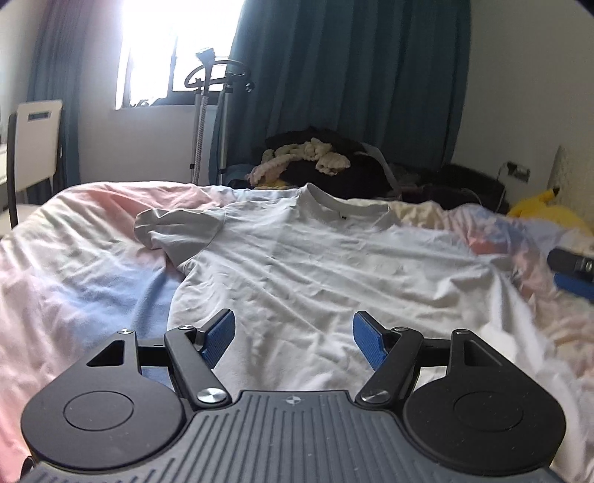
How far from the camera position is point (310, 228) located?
48.6 cm

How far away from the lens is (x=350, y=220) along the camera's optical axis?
57.7cm

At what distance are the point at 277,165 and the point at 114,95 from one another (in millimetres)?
1166

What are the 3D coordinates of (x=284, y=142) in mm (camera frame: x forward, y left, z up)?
(1542, 54, 617)

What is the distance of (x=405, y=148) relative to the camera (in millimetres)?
1732

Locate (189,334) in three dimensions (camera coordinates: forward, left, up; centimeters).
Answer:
(9.7, 4.0, -3.3)

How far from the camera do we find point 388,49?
1.36 m

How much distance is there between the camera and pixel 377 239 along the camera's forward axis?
51.4 centimetres

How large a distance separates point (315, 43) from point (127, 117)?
121.6 cm

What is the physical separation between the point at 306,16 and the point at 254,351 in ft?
5.75

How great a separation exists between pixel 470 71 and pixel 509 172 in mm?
888

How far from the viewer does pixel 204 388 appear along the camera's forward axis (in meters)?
0.06

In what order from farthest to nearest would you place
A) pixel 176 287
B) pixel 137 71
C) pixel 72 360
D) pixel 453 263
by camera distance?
pixel 137 71, pixel 453 263, pixel 176 287, pixel 72 360

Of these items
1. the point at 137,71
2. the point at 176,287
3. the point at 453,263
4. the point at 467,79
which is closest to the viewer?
the point at 176,287

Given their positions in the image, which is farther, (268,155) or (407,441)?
(268,155)

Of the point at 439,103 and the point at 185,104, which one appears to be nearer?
the point at 185,104

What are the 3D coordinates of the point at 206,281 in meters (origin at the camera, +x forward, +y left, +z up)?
(0.283, 0.091, -0.034)

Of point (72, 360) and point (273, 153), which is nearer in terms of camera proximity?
point (72, 360)

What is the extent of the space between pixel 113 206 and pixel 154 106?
134.4 cm

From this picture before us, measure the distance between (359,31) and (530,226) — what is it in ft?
4.79

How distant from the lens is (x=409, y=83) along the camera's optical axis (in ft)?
4.95

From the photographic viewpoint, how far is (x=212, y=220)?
0.38 metres

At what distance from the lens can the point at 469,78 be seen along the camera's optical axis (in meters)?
1.50
